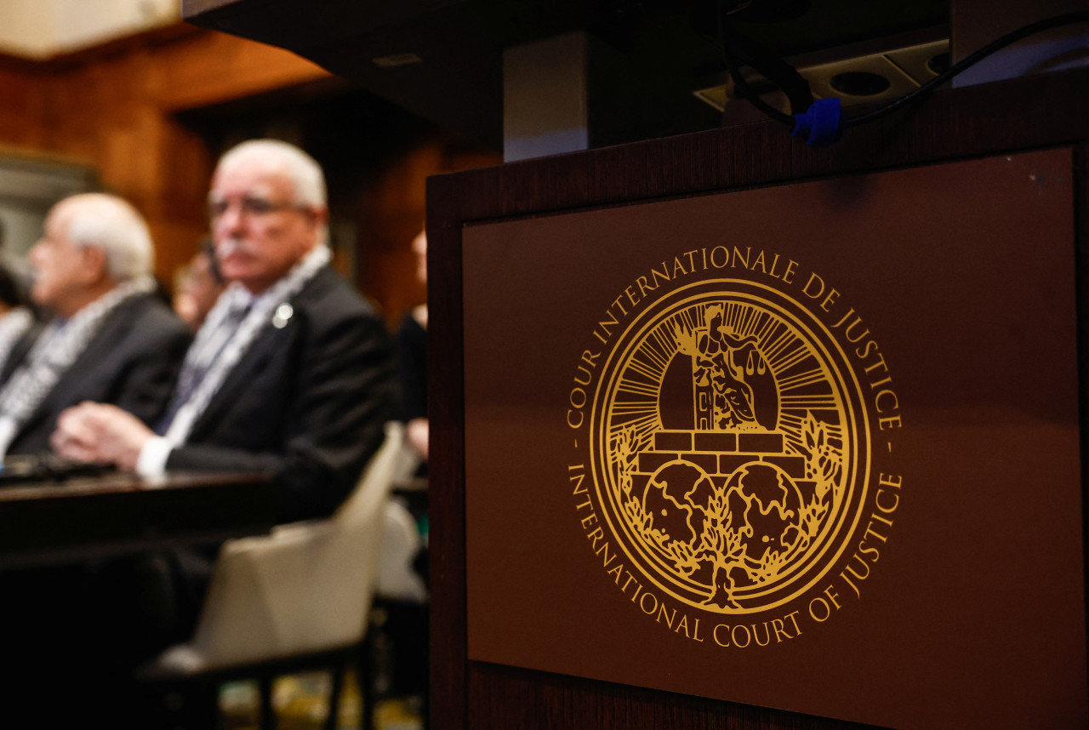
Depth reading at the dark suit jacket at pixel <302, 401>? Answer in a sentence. The z-distance from the camera to the dark suit jacket at pixel <302, 401> is 1.91m.
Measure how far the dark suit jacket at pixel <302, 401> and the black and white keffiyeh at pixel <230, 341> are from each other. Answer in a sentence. The actual distance between the dark suit jacket at pixel <302, 401> and the black and white keffiyeh at pixel <230, 341> is close to 0.24m.
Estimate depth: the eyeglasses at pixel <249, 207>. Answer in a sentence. In this image, the depth of the eyeglasses at pixel <249, 207> is roughly 2.07m.
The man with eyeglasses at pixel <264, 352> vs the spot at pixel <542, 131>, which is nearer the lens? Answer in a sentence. Between the man with eyeglasses at pixel <264, 352> and the spot at pixel <542, 131>, the one closer to the camera is the spot at pixel <542, 131>.
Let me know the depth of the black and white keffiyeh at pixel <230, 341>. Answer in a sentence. The black and white keffiyeh at pixel <230, 341> is at a depth of 2.08m.
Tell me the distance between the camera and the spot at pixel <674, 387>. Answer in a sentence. The estimated depth of the spot at pixel <674, 387> from the camera is 0.97m.
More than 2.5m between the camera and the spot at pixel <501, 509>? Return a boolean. False
